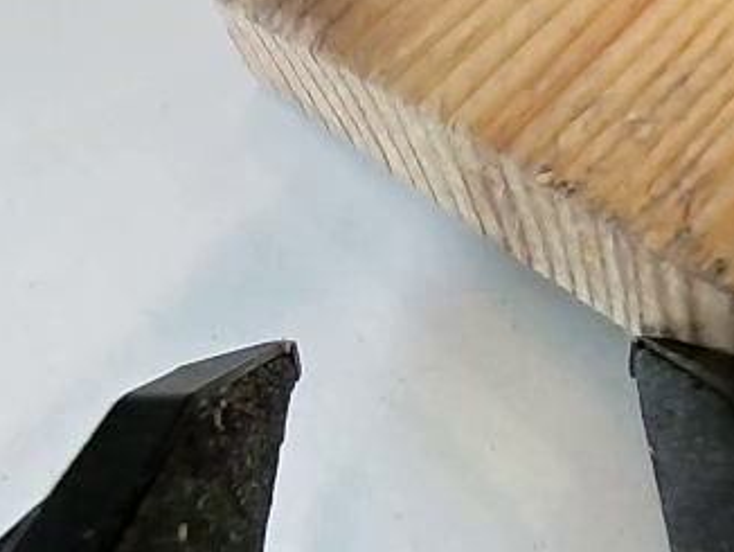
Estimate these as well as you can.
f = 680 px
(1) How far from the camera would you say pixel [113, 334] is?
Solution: Pixel [113, 334] sits about 147 mm away.
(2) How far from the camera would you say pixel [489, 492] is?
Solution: Pixel [489, 492] sits about 107 mm away.
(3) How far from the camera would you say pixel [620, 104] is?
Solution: Pixel [620, 104] sits about 99 mm away.
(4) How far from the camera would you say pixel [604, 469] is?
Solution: Pixel [604, 469] sits about 102 mm away.
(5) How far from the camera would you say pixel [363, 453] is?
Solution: Pixel [363, 453] sits about 116 mm away.
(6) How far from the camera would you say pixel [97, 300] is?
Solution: Pixel [97, 300] sits about 153 mm away.
